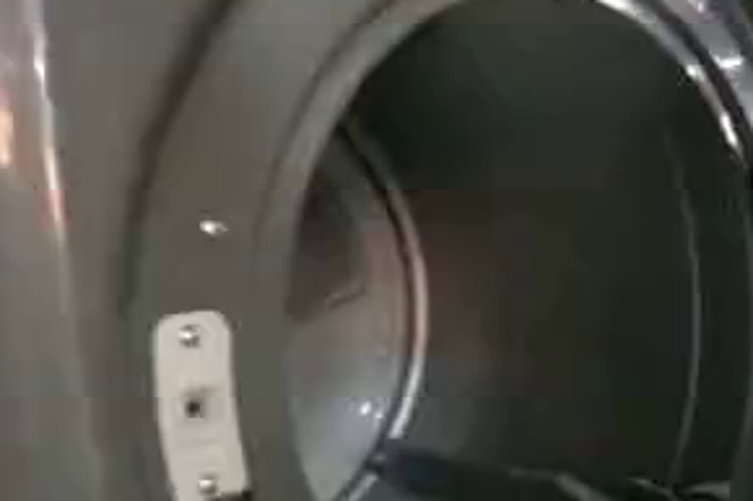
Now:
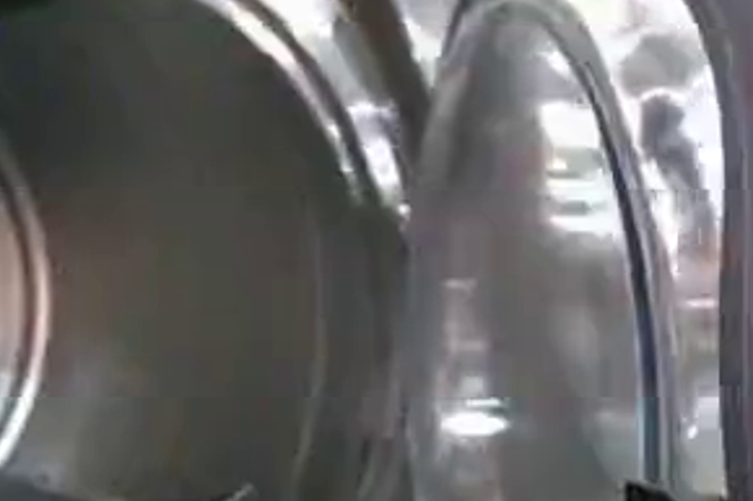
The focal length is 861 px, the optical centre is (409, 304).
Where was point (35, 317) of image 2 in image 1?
[415, 305]
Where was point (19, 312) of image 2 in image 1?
[402, 302]
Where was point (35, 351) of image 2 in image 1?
[417, 336]
